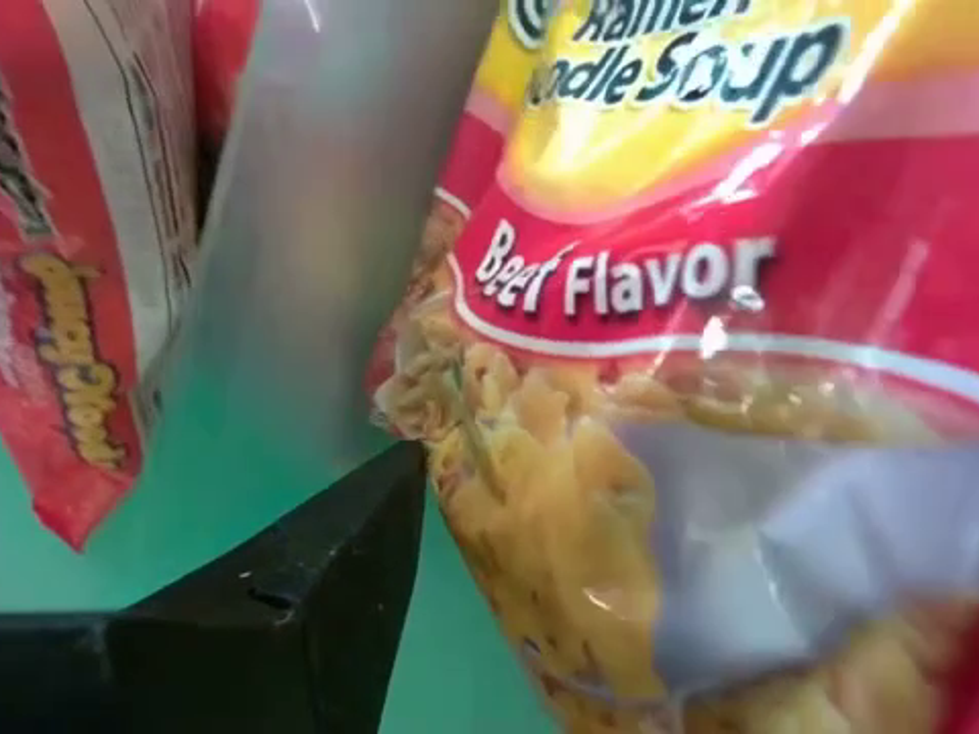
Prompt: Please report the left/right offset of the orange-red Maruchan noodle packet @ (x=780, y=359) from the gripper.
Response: 1.4 centimeters right

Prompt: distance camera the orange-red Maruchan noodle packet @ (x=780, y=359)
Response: 6.4 centimeters

